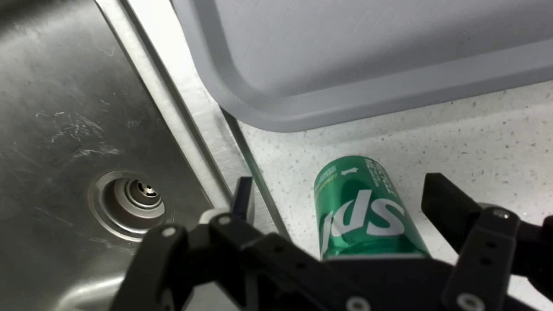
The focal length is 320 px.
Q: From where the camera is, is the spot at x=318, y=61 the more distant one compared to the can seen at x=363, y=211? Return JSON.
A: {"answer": true}
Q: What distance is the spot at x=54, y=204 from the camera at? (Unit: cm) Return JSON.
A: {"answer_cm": 43.7}
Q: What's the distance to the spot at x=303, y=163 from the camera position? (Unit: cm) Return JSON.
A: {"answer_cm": 24.0}
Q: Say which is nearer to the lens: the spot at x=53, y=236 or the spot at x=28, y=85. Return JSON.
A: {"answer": "spot at x=28, y=85"}
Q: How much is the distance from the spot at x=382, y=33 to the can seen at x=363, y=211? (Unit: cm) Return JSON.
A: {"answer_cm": 11.0}
